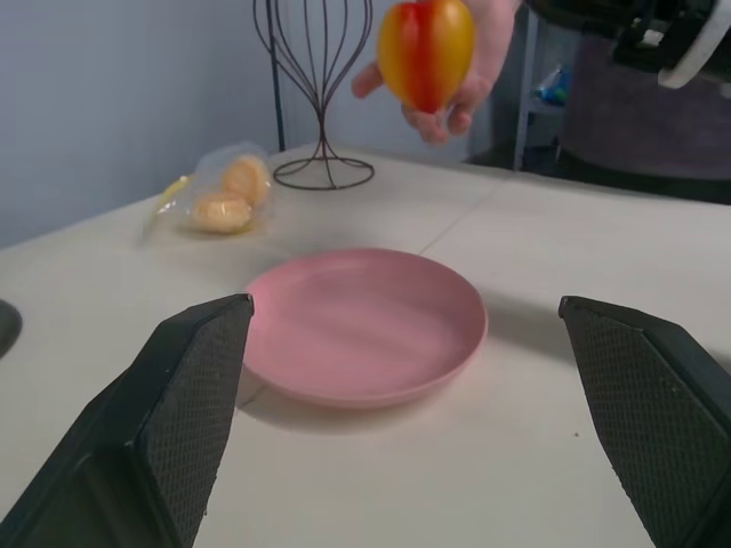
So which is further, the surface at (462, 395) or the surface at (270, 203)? The surface at (270, 203).
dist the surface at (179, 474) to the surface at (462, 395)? 251 millimetres.
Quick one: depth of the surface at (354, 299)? 381 millimetres.
